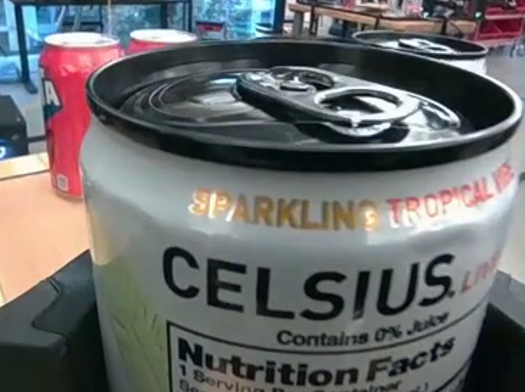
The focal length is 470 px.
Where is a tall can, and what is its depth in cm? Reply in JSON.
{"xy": [78, 53], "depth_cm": 32.3}
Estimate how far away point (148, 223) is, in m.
0.05
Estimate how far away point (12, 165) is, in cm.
75.7
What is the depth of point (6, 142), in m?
1.94
